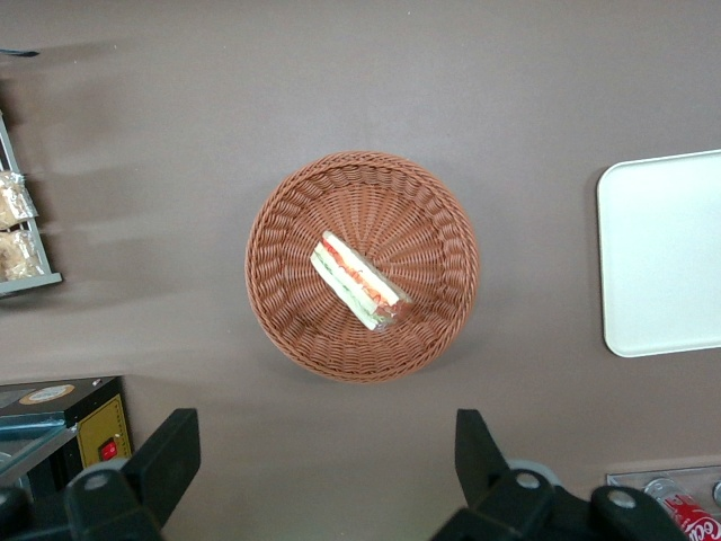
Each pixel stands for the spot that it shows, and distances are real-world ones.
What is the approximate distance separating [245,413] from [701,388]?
648 millimetres

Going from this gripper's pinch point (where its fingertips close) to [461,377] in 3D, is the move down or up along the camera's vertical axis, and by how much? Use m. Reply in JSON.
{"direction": "down", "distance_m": 0.090}

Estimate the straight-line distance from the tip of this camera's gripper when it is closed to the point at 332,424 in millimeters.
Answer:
498

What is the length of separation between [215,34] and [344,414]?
541 mm

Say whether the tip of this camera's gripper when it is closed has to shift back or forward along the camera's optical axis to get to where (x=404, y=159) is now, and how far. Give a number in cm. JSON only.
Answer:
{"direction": "forward", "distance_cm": 36.6}

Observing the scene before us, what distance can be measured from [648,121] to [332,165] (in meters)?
0.410

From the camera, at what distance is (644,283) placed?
1.925ft

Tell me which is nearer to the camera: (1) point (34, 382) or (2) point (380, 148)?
(2) point (380, 148)

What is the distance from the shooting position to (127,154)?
1.920ft

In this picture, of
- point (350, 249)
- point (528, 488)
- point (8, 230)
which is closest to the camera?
point (528, 488)

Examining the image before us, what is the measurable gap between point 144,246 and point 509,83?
534 millimetres

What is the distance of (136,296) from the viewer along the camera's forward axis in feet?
2.015

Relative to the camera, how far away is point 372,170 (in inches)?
21.64

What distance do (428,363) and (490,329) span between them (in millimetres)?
109

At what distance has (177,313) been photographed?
0.616 metres

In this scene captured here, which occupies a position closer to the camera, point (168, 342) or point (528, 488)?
point (528, 488)

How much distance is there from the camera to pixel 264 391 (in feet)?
2.065

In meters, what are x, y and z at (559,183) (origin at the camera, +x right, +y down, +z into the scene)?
(0.258, -0.123, 0.574)

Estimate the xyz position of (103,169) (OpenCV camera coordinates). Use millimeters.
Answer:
(-353, -145, 589)

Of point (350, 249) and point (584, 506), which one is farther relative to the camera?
point (350, 249)

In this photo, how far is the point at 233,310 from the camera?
2.011ft

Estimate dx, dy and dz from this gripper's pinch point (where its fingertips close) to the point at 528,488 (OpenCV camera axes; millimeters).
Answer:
(50, -3, -63)

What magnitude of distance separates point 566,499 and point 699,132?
64.1 centimetres

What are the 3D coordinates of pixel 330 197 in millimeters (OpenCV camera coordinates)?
(-44, -104, 581)

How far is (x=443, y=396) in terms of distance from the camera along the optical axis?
0.621 m

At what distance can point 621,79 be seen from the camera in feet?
1.813

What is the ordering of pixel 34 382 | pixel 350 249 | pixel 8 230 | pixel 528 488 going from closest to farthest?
pixel 528 488
pixel 350 249
pixel 8 230
pixel 34 382
